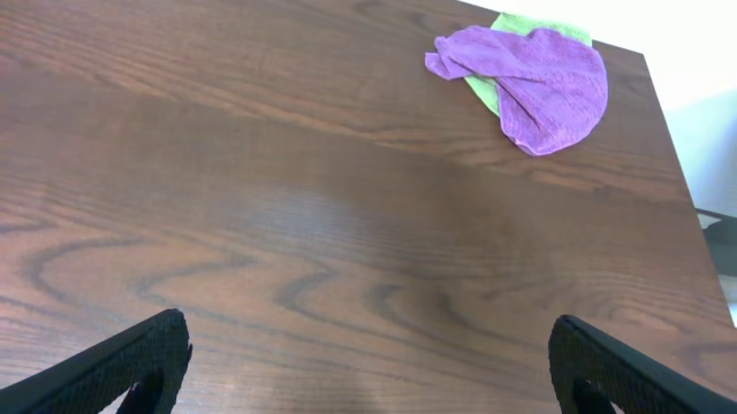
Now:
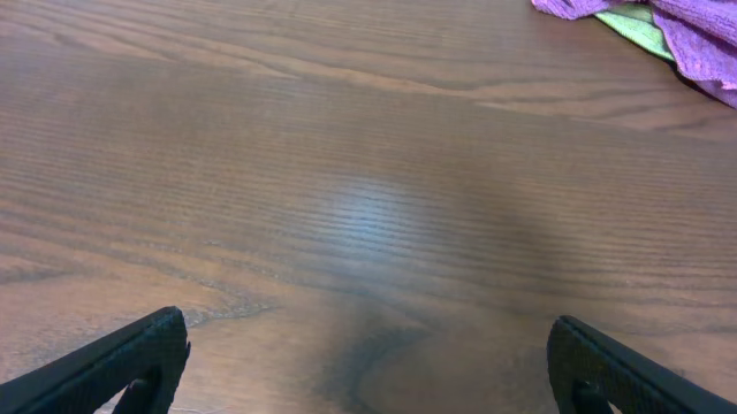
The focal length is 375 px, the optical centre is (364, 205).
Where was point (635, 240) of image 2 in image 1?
[445, 231]
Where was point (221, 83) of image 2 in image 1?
[214, 120]
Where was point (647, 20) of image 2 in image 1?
[493, 86]
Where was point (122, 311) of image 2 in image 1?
[172, 262]
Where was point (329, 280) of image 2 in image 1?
[281, 248]
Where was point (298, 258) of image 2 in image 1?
[265, 236]
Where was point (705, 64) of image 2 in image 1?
[515, 123]
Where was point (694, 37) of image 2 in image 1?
[514, 104]
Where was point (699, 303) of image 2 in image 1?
[467, 264]
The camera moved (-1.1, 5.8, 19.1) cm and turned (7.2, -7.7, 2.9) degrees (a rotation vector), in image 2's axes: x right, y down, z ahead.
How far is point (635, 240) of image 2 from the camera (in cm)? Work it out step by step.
In image 1: (445, 231)
Lens distortion: small
With the camera's turn undone = (445, 231) rotated by (-7.2, 7.7, -2.9) degrees = (504, 275)
Parallax in x = 504 − 635 = -131 px
Pixels from centre = 504 − 364 = 140 px
Depth = (focal length × move right − pixels from centre × move ahead) / parallax = (375 × (-1.1) − 140 × 19.1) / (-131) = (-412.5 − 2674) / (-131) = -3086.5 / (-131) = 23.6 cm
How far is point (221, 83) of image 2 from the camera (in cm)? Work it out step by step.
In image 1: (214, 120)
Lens distortion: small
With the camera's turn undone = (214, 120) rotated by (-7.2, 7.7, -2.9) degrees = (269, 177)
Parallax in y = 177 − 83 = 94 px
Pixels from centre = 177 − 205 = -28 px
Depth = (focal length × move down − pixels from centre × move ahead) / parallax = (375 × 5.8 − (-28) × 19.1) / 94 = (2175 − (-534.8)) / 94 = 2709.8 / 94 = 28.8 cm
